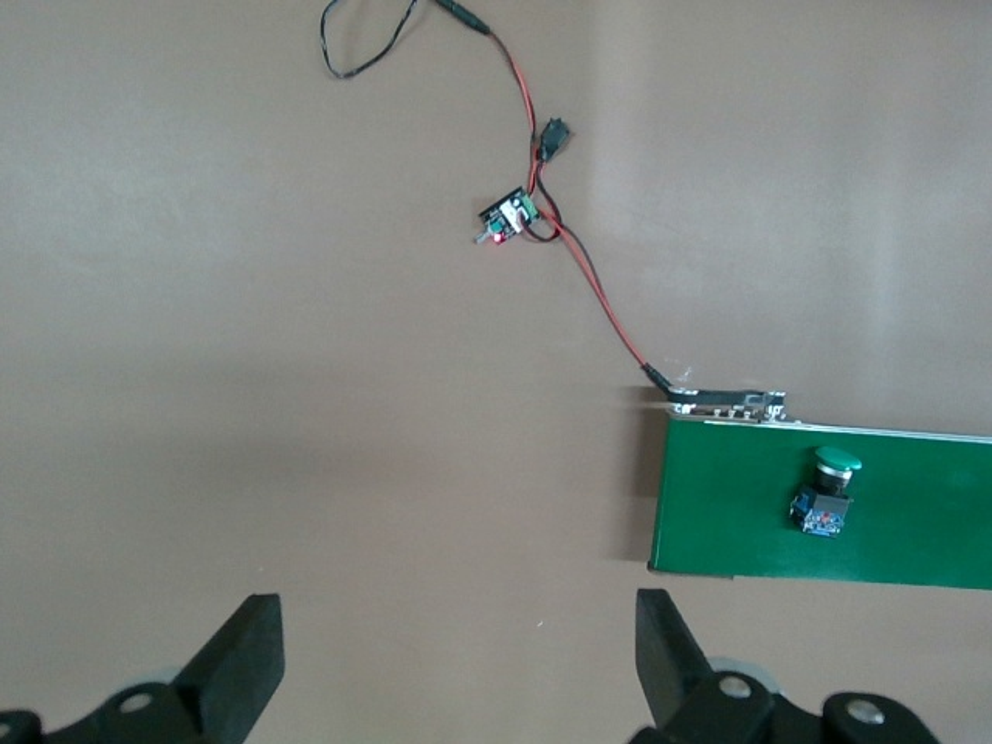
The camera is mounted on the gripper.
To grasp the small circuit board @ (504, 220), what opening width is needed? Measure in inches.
roughly 1.4 inches

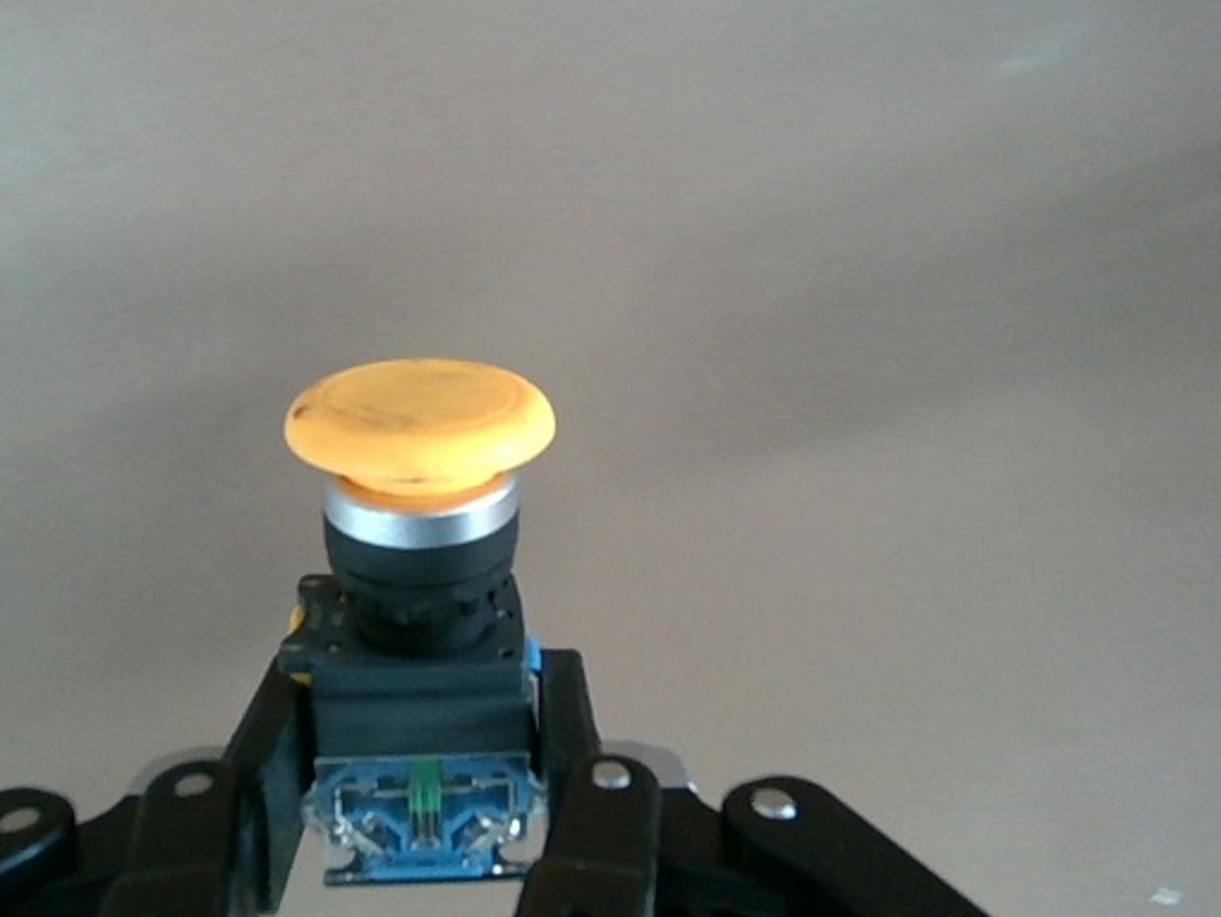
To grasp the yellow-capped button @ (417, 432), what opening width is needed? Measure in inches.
roughly 1.5 inches

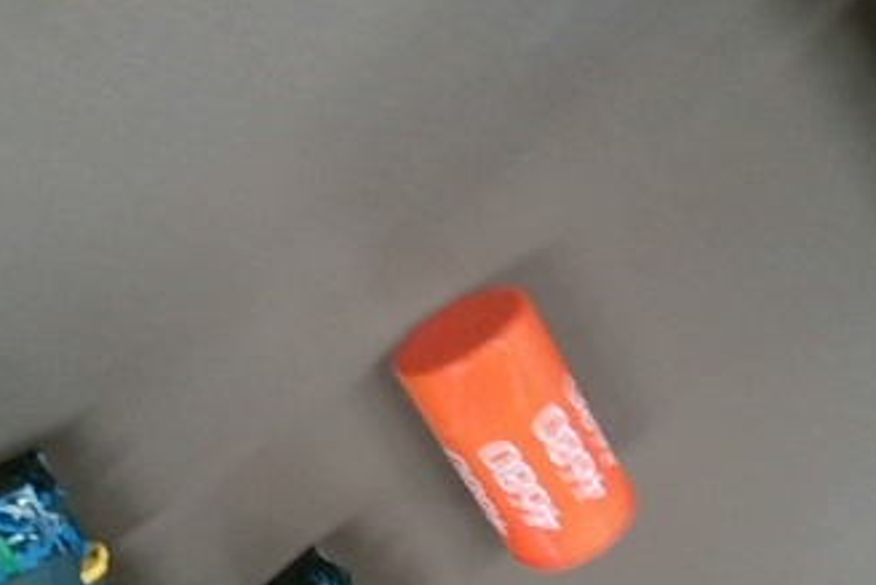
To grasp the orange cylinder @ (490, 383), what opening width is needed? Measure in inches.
roughly 1.7 inches

